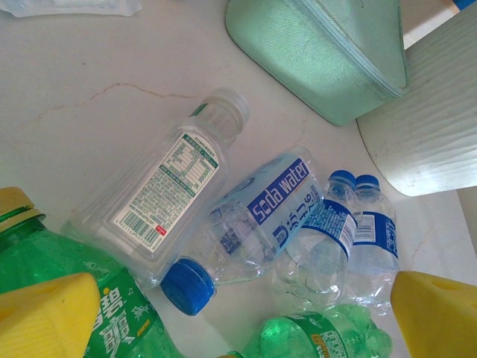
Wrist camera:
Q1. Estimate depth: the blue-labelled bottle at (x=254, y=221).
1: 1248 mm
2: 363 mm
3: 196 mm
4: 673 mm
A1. 3

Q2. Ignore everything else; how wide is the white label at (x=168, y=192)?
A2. 27 mm

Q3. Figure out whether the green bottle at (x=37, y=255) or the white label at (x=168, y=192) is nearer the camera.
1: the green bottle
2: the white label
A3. 1

